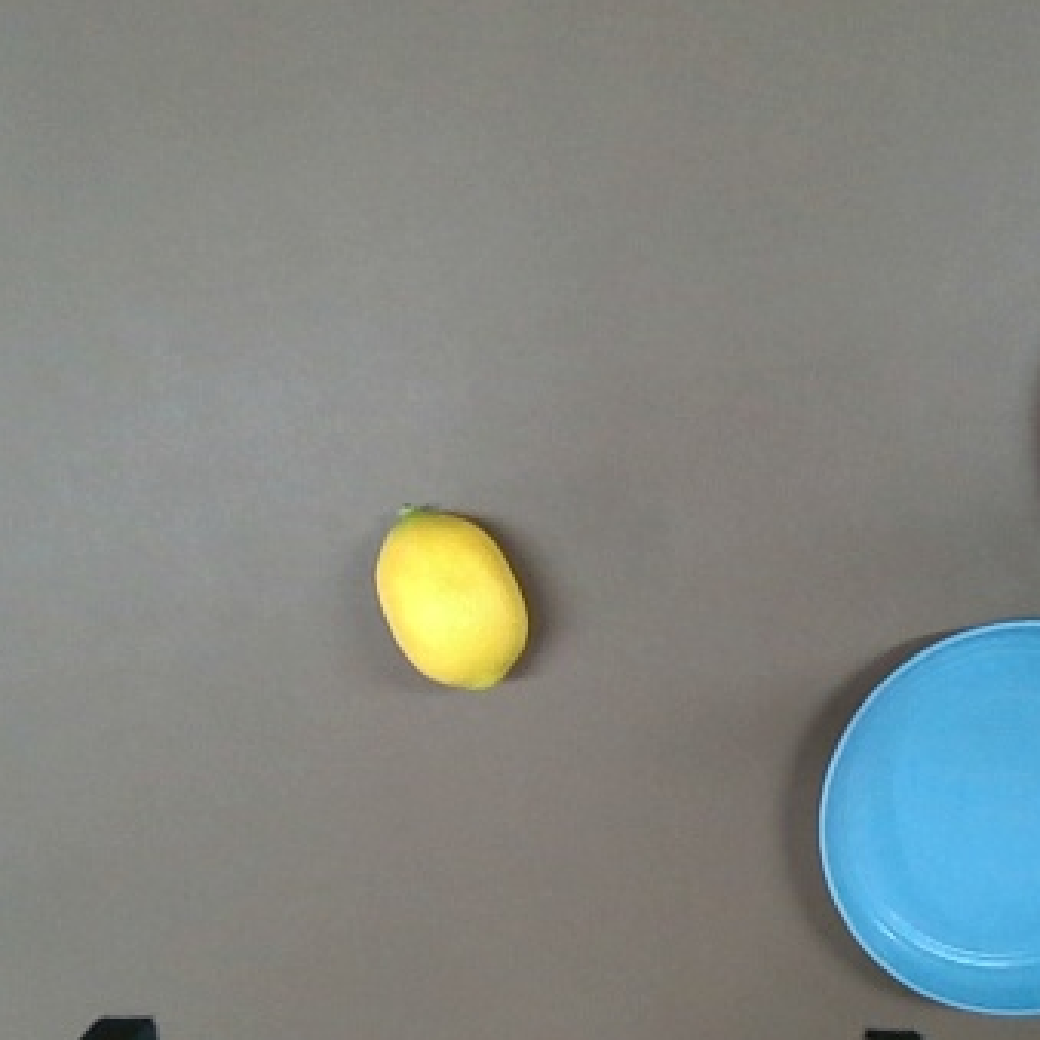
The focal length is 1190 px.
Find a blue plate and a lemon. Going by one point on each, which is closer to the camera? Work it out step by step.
Blue plate: pixel (1023, 793), depth ≈ 59.1 cm
Lemon: pixel (449, 596), depth ≈ 53.7 cm
Compare the depths: 53.7 < 59.1
Closer: lemon
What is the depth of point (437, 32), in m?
0.561
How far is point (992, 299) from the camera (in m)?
0.567
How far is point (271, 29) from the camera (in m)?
0.563
